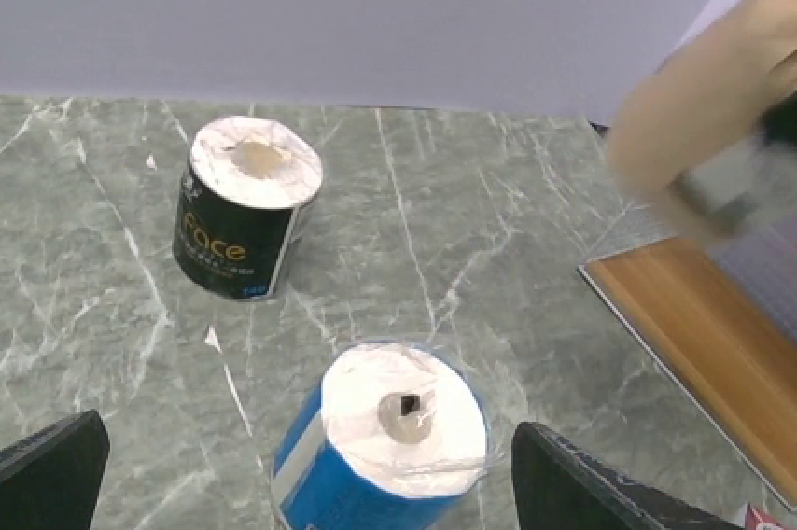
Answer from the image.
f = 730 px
Direction check: does moving the blue roll at (383, 450) to the brown kraft paper towel roll at (777, 40) mean going left or right in the image?
=> right
In image coordinates, must the brown kraft paper towel roll at (777, 40) move up or down to reach the blue roll at (383, 450)?
=> down
